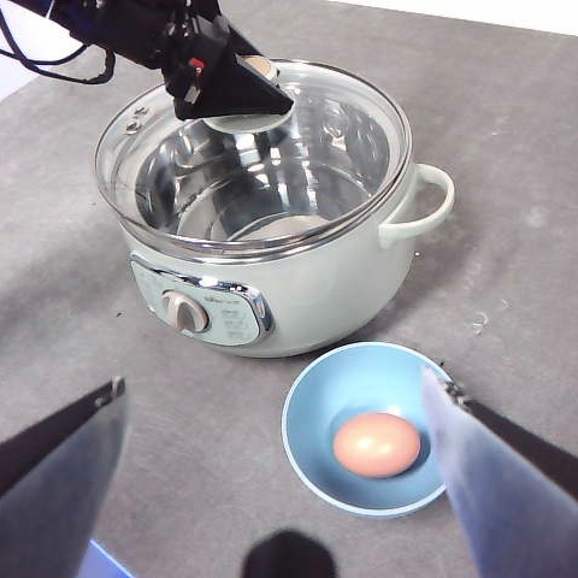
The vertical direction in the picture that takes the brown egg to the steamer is up.
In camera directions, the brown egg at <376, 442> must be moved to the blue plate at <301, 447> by 50mm to the left, 5mm down and 5mm forward.
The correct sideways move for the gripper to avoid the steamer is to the left.
